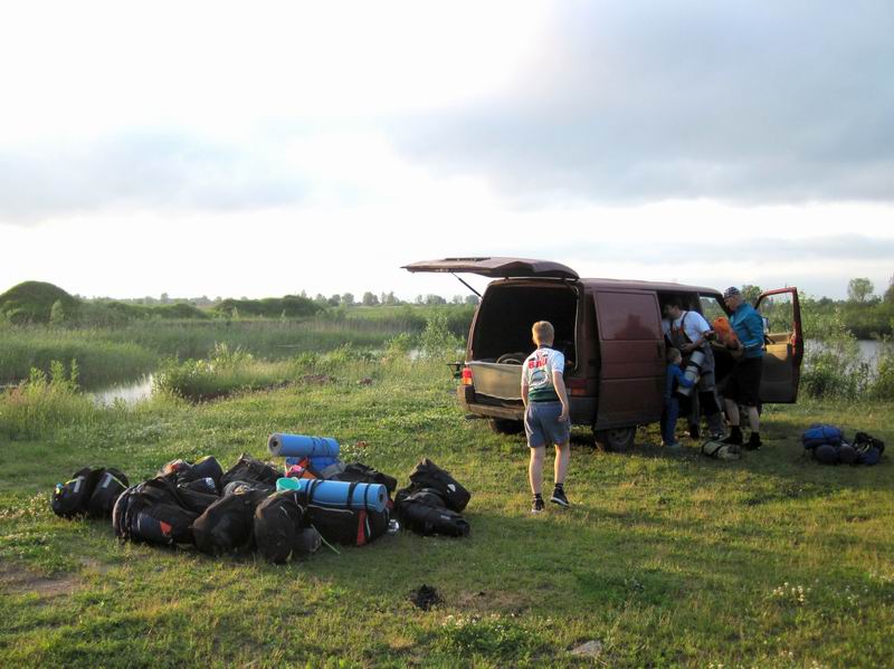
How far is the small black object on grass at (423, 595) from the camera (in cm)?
448.8
